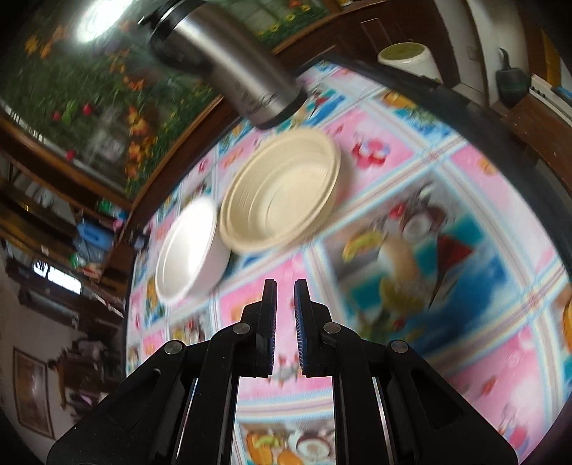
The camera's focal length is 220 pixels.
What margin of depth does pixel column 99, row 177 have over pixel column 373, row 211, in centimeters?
92 centimeters
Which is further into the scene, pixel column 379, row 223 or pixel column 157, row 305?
Pixel column 157, row 305
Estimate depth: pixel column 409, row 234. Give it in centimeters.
15 centimeters
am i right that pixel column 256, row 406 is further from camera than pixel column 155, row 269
No
